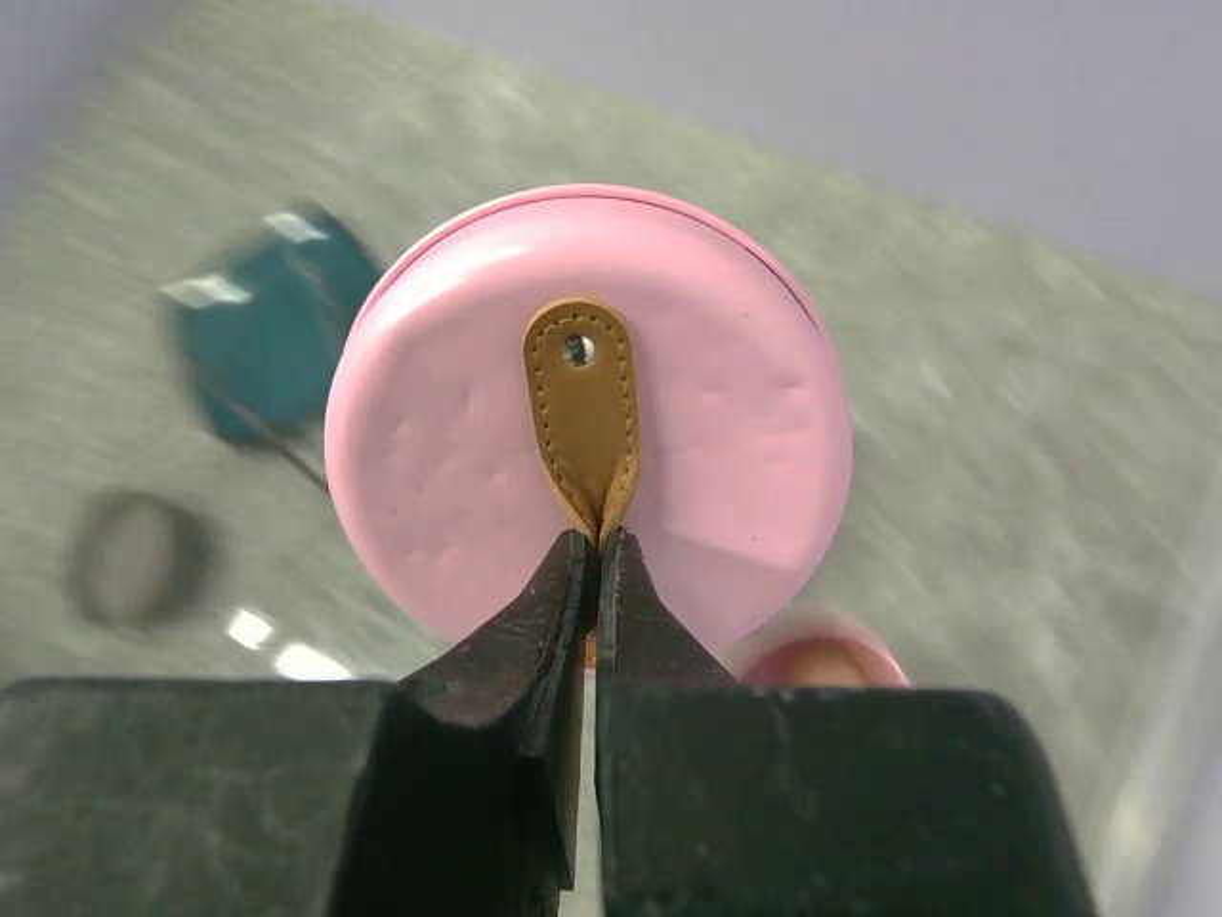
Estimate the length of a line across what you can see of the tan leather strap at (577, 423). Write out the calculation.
Actual span ~ 1.8 cm
Edge pixels: (537, 429), (635, 417)
Span in the image = sqrt((635 - 537)**2 + (429 - 417)**2) = 99 px
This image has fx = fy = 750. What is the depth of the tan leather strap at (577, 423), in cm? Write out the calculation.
Distance = focal length * actual span / span in the image = 750 * 1.8 / 99 = 13.6 cm
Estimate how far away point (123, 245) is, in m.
0.735
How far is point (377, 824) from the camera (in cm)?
3.4
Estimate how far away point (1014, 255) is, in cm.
58.4
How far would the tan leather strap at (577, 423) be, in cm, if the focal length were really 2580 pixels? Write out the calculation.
Distance = focal length * actual span / span in the image = 2580 * 1.8 / 99 = 46.9 cm
